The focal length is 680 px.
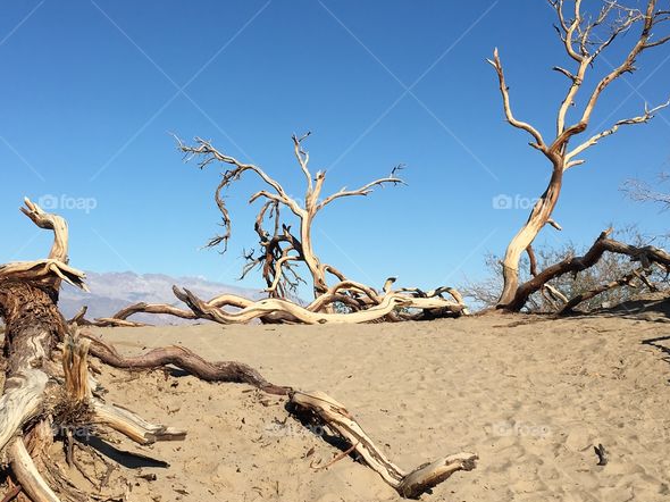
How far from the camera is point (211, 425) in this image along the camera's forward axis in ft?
21.2

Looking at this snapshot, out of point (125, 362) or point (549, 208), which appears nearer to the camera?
point (125, 362)

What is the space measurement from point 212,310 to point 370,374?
5.81 m

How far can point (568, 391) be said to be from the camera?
8.26 meters

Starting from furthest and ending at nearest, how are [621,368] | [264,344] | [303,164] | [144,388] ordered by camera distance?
[303,164], [264,344], [621,368], [144,388]

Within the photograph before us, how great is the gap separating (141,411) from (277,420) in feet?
4.47

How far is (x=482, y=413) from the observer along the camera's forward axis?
7.68 metres

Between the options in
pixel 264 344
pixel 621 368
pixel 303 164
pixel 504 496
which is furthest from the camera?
pixel 303 164

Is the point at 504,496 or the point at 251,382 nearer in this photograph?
the point at 504,496

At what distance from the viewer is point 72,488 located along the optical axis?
15.0 feet

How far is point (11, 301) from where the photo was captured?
6.46 meters

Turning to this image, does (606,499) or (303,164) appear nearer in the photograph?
(606,499)

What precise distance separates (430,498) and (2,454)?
3.40 metres

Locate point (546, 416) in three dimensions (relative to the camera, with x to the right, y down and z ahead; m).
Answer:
(2.31, 1.83, 7.63)

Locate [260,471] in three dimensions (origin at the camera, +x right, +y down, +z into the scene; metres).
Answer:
(-0.65, 1.91, 5.72)

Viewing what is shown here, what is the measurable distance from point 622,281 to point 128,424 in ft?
29.4

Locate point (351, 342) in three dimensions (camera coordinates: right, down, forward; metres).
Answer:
(0.24, 1.47, 10.78)

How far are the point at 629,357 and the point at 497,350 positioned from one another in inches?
69.0

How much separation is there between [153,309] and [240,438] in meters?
7.99

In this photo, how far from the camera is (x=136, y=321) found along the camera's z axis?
44.4 feet

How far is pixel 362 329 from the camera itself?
11.8 m

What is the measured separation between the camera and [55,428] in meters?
4.89

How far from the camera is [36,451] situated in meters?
4.68
